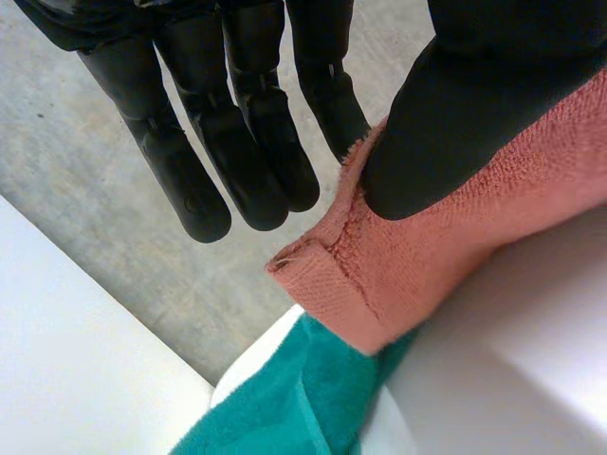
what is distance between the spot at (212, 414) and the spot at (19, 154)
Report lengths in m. 0.494m
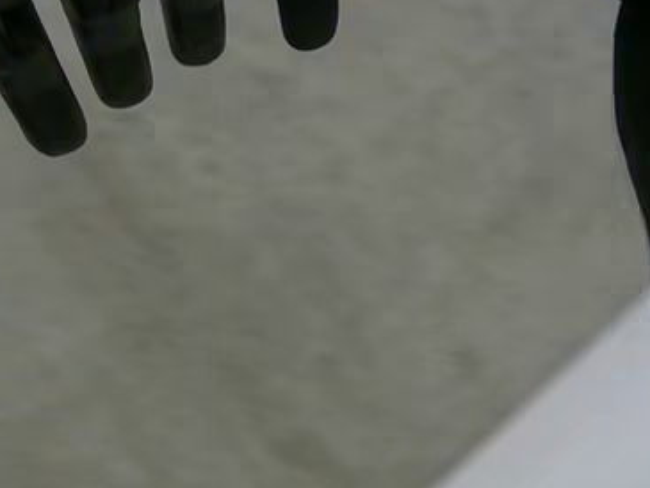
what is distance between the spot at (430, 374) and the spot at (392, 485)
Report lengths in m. 0.107m
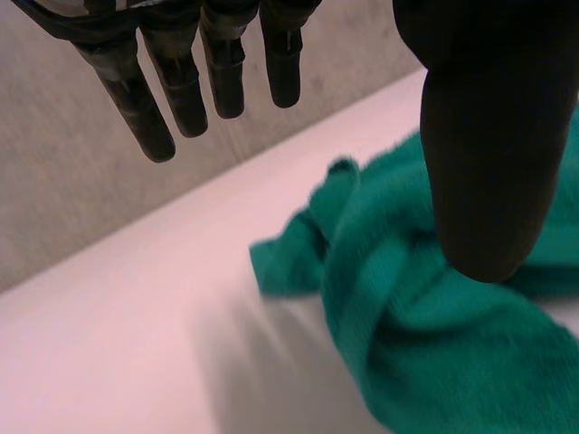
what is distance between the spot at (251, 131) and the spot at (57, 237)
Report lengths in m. 0.397m
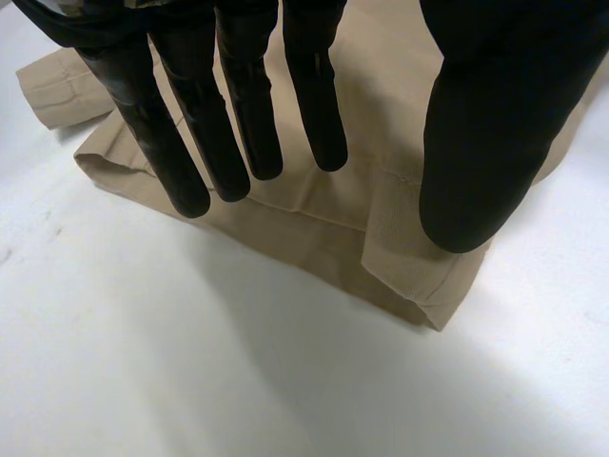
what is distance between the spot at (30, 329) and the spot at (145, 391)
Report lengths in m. 0.093m
